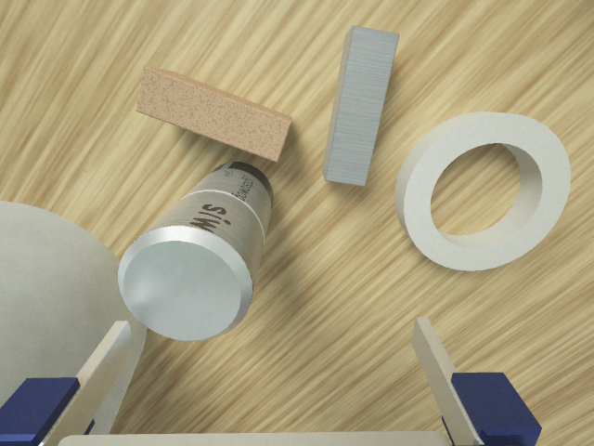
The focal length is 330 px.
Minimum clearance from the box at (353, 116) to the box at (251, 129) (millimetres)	26
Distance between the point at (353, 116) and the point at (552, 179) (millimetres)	145
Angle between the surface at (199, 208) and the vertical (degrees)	0
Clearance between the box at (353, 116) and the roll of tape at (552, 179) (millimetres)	30
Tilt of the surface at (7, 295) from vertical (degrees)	7
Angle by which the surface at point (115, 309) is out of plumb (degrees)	7
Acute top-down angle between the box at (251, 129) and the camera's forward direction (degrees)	70
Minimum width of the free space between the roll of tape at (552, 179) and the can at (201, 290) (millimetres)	92
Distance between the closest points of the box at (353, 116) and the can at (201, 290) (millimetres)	39
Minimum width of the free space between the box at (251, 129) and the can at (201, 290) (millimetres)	16
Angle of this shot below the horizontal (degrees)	69
